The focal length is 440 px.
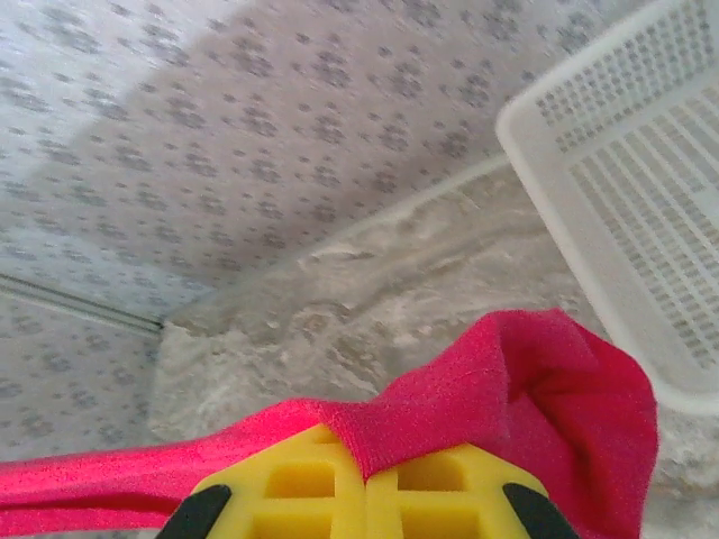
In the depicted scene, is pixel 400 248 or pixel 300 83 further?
pixel 400 248

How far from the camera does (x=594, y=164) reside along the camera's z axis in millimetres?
496

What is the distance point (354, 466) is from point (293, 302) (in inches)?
26.11

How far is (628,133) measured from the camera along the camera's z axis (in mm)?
487

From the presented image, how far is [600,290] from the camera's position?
0.352 meters

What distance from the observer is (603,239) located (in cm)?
45.7

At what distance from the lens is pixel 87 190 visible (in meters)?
0.622

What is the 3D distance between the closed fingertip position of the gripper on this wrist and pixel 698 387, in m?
0.405

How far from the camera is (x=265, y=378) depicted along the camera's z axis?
694mm

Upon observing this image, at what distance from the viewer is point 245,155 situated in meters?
0.585

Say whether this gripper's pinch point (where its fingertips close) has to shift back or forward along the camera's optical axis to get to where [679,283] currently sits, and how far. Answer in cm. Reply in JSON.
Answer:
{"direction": "forward", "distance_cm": 31.0}

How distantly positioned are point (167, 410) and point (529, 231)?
0.709 m

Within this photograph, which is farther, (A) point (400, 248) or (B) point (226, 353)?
(B) point (226, 353)

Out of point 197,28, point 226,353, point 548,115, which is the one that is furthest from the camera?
point 226,353

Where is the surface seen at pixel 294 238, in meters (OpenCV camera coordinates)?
(-0.114, -0.054, 0.757)

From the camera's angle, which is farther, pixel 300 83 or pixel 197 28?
pixel 300 83

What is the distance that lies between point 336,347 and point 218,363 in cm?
27.1

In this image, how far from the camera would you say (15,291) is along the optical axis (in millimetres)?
795

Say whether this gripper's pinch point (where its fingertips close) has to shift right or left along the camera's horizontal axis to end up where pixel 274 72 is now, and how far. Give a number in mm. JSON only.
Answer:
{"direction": "left", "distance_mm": 97}

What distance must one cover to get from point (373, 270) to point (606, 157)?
0.327 m

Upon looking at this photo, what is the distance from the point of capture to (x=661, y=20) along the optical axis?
0.418 m

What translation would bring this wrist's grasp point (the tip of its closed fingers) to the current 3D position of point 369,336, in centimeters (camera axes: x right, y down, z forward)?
(1.0, 5.6, 51.0)

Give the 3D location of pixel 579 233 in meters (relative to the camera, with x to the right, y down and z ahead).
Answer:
(0.206, -0.035, 0.411)

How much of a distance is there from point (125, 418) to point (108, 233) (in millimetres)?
410

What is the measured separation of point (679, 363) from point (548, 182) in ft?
0.663

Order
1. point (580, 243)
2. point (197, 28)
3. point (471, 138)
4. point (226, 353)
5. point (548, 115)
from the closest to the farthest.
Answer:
point (580, 243), point (197, 28), point (548, 115), point (471, 138), point (226, 353)

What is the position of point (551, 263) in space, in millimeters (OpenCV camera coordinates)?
(213, -8, 490)
